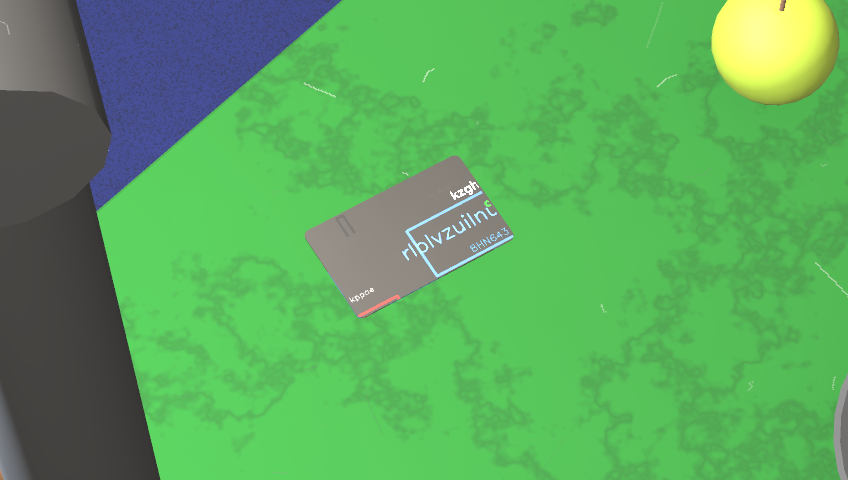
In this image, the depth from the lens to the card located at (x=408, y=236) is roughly one hundred thirty-four centimetres.
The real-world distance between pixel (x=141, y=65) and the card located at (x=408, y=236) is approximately ninety centimetres.
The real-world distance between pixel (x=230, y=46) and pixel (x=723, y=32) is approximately ninety-two centimetres.
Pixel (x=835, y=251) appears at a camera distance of one hundred thirty-four centimetres.
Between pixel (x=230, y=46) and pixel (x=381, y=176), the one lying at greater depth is pixel (x=230, y=46).
